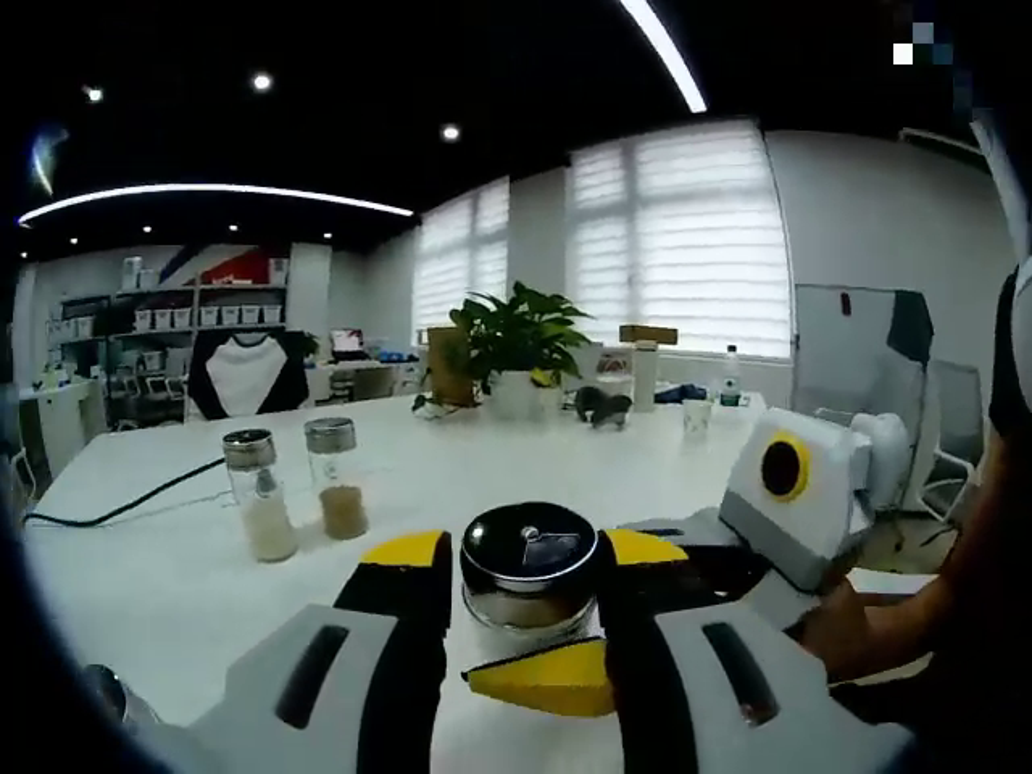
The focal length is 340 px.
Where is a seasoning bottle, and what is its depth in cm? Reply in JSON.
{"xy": [249, 450], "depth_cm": 21.6}
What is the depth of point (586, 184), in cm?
243.9
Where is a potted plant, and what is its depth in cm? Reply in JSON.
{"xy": [521, 337], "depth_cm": 84.8}
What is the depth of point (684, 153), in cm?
188.9
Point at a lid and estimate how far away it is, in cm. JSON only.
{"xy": [524, 540], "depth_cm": 10.0}
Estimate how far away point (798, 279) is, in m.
1.51
